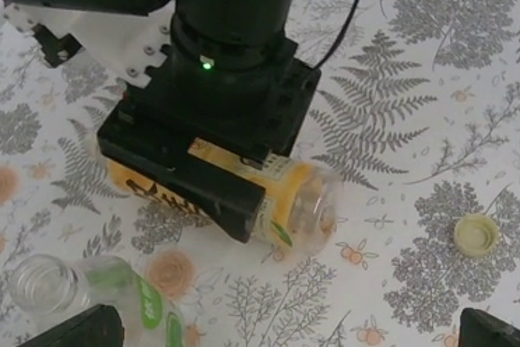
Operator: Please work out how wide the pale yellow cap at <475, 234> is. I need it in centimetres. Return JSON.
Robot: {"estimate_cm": 3}
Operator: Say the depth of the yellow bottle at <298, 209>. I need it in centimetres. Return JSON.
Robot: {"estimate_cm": 37}
